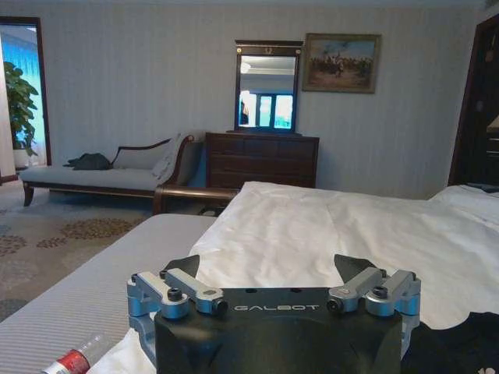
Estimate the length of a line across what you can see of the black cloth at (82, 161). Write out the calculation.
Actual span ≈ 47.3 cm
Endpoints: (68, 161), (109, 161)
Span in the image = 109 - 68 = 41 px
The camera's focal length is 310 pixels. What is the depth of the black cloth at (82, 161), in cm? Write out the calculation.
Distance from the camera = focal length · actual span / span in the image = 310 · 47.3 / 41 = 357.6 cm
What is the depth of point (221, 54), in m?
3.390
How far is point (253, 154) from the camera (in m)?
3.105
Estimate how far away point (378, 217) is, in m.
1.150
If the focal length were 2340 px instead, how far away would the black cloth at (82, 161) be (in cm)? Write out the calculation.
Distance from the camera = focal length · actual span / span in the image = 2340 · 47.3 / 41 = 2699.6 cm
